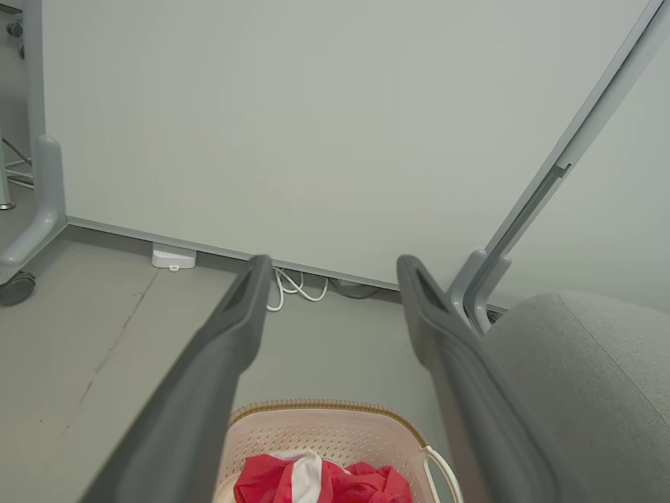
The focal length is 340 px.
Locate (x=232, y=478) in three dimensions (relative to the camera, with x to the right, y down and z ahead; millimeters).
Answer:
(-129, 287, 433)

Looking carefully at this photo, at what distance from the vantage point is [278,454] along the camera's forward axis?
1.601 ft

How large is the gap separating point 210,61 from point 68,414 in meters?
0.584

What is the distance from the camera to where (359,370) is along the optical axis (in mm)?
728

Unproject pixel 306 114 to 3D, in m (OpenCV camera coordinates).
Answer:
(-0.051, -0.253, 0.622)

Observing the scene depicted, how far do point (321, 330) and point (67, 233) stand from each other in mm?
613

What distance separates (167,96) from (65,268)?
409 millimetres

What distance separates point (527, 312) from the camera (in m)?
0.590

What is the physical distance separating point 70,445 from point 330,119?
0.643 metres

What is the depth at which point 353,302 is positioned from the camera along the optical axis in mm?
899

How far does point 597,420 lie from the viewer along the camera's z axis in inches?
16.53

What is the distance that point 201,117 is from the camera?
2.001 ft

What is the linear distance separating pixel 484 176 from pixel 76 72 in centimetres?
78.7

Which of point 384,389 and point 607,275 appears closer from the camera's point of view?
point 384,389

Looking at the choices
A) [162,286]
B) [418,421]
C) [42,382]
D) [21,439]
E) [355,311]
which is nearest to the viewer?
[21,439]

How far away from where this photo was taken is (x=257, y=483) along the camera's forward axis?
1.355ft

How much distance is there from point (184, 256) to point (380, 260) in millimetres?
459

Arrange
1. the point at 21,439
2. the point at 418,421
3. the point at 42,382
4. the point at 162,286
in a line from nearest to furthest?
1. the point at 21,439
2. the point at 42,382
3. the point at 418,421
4. the point at 162,286

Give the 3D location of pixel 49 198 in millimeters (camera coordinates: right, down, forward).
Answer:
(-554, -104, 658)

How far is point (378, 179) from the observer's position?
0.710 m

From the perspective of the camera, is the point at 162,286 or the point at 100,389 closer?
the point at 100,389

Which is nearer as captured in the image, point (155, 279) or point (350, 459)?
point (350, 459)

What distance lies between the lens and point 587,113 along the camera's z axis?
664mm
